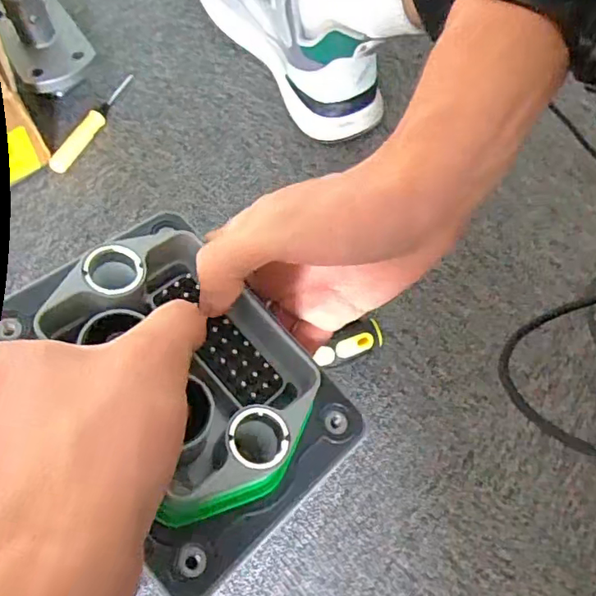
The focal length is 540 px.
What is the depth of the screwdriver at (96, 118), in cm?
51.7
